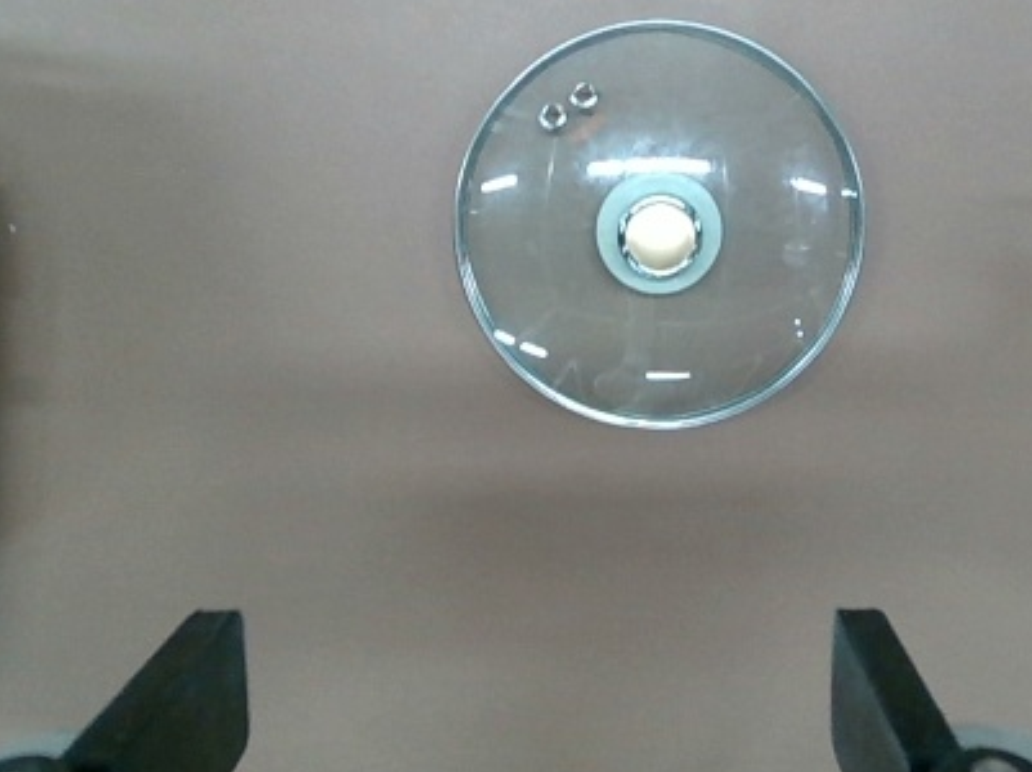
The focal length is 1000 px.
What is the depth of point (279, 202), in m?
0.593
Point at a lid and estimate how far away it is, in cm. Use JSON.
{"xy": [662, 220], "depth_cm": 57.5}
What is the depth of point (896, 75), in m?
0.587
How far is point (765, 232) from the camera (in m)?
0.597
